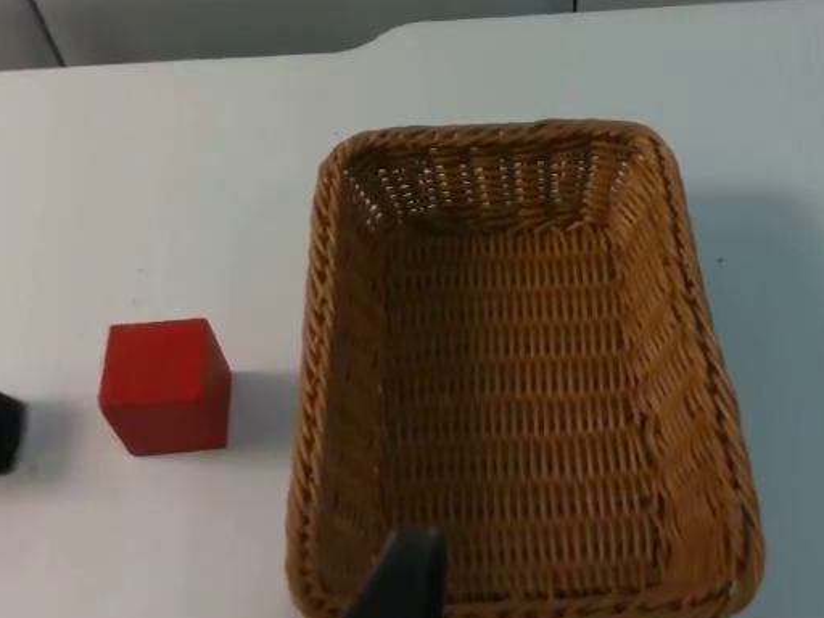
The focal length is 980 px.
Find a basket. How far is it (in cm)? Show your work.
Pixel: (314, 406)
Opposite edges: (299, 391), (727, 374)
Size in the image = sqrt((727 - 299)**2 + (391 - 374)**2) = 428 px
True size ~ 20.0 cm
Depth = focal length * true size / size in the image = 980 * 20.0 / 428 = 45.8 cm
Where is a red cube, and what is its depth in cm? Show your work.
Pixel: (166, 385)
Opposite edges: (99, 393), (231, 381)
Size in the image = sqrt((231 - 99)**2 + (393 - 381)**2) = 133 px
True size ~ 6.9 cm
Depth = focal length * true size / size in the image = 980 * 6.9 / 133 = 50.8 cm
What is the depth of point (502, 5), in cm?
75.8
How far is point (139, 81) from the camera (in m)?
0.694
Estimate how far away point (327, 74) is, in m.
0.691
